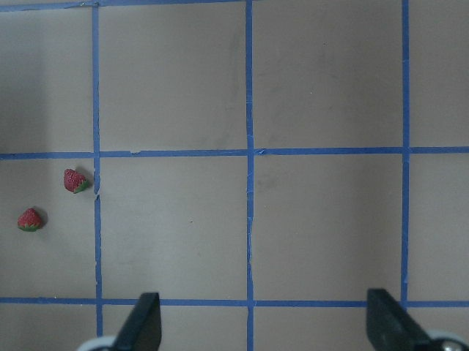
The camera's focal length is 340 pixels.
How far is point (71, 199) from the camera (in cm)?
54.6
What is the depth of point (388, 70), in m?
0.516
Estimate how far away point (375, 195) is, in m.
0.523
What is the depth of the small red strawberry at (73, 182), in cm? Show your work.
True size ≈ 2.9 cm
Endpoints: (69, 190), (79, 173)
Size in pixels = sqrt((79 - 69)^2 + (190 - 173)^2) = 20 px
Distance from the camera = focal length * true size / size in pixels = 340 * 2.9 / 20 = 49.3 cm
